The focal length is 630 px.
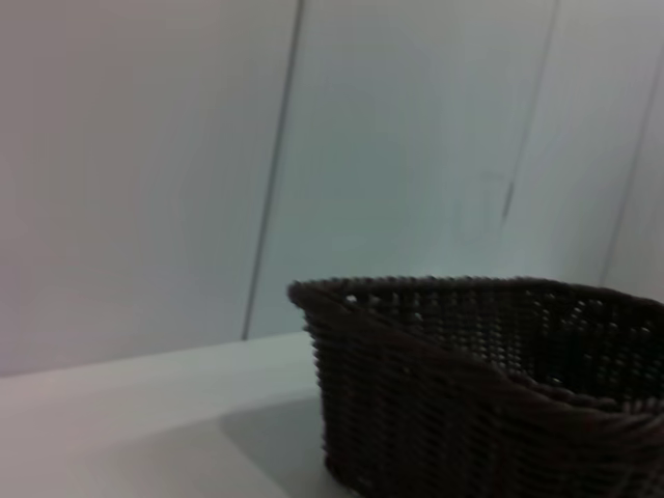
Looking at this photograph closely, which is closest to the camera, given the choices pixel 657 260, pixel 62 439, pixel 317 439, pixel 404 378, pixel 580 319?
pixel 404 378

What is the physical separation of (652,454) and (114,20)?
365 millimetres

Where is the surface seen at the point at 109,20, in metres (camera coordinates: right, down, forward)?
(-0.130, -0.140, 0.385)

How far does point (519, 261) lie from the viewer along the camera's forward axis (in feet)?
2.536

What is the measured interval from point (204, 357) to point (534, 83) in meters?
0.434

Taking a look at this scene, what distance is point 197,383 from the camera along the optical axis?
1.487 feet

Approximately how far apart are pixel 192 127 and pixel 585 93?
0.505 meters

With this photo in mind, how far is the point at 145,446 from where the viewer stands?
36.8 centimetres

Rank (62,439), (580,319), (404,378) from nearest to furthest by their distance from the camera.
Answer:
(404,378) < (62,439) < (580,319)

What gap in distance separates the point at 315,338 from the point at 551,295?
25.6 centimetres

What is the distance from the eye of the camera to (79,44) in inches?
14.90

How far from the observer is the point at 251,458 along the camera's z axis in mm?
380

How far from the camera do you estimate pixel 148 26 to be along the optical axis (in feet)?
1.316

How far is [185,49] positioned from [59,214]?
0.134 meters

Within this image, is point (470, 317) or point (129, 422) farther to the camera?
point (470, 317)

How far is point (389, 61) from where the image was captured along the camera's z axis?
52.7 cm

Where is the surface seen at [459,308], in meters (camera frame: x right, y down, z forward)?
(0.100, 0.042, 0.471)

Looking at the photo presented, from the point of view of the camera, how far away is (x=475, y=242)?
2.292ft

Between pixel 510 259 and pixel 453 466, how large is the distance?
49.3cm

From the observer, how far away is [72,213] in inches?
15.89

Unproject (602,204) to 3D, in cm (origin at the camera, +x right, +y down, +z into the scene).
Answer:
(37.6, -6.4, 86.6)

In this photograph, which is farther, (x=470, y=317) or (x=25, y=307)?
(x=470, y=317)

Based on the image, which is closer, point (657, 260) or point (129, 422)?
point (129, 422)
